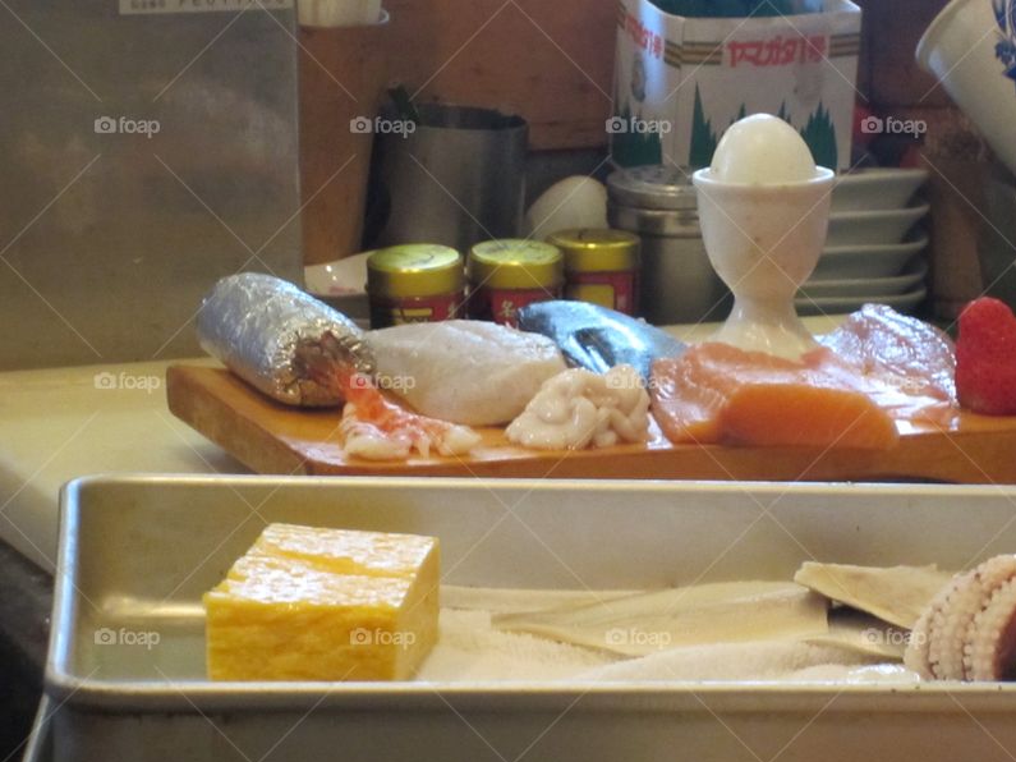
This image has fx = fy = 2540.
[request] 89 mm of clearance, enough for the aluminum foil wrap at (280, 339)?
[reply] Yep.
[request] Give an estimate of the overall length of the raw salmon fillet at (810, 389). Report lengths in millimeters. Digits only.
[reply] 126
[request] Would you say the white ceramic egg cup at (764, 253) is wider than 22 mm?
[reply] Yep.
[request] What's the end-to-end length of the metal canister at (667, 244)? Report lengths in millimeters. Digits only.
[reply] 91
